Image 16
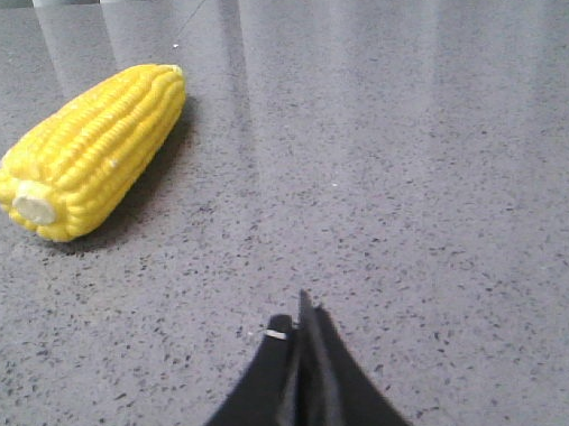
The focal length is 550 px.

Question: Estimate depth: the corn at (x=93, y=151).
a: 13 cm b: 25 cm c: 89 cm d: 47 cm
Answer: b: 25 cm

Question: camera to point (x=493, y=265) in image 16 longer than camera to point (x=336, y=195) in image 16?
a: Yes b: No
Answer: b: No

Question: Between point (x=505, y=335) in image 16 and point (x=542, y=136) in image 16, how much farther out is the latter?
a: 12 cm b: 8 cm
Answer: a: 12 cm

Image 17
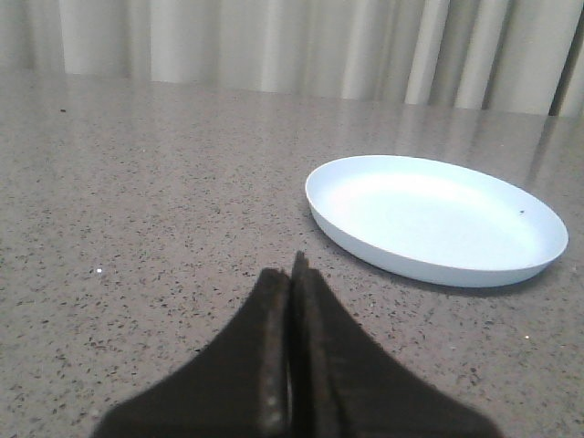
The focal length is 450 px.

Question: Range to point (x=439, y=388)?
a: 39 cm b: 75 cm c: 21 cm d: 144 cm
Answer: c: 21 cm

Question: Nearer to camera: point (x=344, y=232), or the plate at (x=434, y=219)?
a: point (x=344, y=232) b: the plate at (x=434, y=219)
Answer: a: point (x=344, y=232)

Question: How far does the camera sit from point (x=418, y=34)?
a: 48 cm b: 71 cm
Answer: b: 71 cm

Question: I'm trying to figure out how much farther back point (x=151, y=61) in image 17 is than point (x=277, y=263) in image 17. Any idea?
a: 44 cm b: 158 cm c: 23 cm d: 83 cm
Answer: a: 44 cm

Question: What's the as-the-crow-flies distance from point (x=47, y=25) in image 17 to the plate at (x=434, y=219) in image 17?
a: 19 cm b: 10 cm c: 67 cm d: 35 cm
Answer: c: 67 cm

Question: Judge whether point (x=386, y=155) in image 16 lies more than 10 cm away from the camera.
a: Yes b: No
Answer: a: Yes

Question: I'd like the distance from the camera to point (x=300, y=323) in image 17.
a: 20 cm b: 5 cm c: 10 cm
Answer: c: 10 cm

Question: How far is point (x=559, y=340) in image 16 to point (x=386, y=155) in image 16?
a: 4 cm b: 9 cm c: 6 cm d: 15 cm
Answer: d: 15 cm

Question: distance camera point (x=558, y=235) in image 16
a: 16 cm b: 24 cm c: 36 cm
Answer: b: 24 cm

